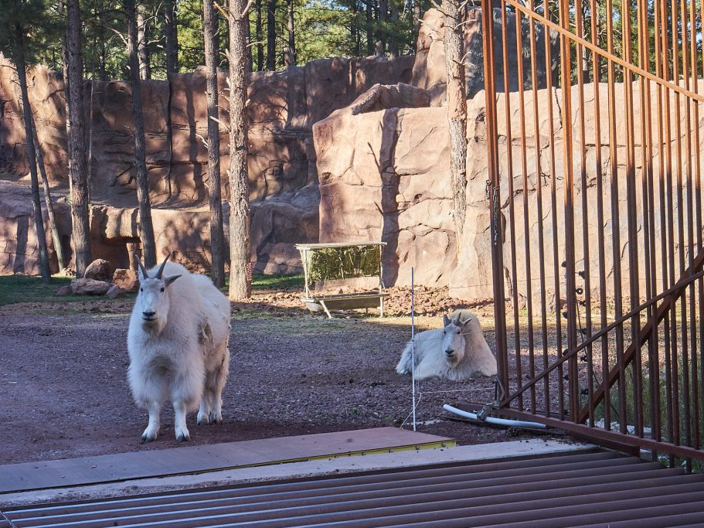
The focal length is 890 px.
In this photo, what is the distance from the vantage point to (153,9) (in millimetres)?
29756

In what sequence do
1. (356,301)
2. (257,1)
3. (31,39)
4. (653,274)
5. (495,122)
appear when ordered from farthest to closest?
(257,1) > (31,39) > (356,301) > (495,122) > (653,274)

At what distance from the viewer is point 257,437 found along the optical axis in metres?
6.62

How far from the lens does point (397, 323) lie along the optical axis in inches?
576

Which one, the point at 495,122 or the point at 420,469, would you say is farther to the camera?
the point at 495,122

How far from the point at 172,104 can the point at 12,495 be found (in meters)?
28.3

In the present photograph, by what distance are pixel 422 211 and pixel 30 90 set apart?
58.6ft

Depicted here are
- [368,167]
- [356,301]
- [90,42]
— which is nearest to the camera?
[356,301]

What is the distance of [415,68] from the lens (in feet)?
85.2

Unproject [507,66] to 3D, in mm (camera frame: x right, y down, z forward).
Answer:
(1080, -1376, 6190)

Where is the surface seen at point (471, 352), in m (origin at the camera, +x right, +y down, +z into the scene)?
(1.33, 0.98, 9.93)

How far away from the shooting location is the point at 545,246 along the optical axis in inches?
616

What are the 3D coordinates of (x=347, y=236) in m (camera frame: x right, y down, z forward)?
(-0.12, -0.70, 22.19)

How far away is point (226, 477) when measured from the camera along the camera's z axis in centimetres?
474

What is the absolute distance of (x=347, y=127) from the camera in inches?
850

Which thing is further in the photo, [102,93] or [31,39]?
[102,93]

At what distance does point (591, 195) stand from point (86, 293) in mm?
11360

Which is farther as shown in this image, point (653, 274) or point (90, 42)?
point (90, 42)

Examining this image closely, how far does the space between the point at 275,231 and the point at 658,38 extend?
866 inches

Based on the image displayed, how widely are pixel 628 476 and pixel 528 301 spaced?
1285 mm

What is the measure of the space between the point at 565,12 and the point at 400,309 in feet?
37.7

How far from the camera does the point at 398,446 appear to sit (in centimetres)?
545

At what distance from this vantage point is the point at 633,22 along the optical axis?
22618 mm
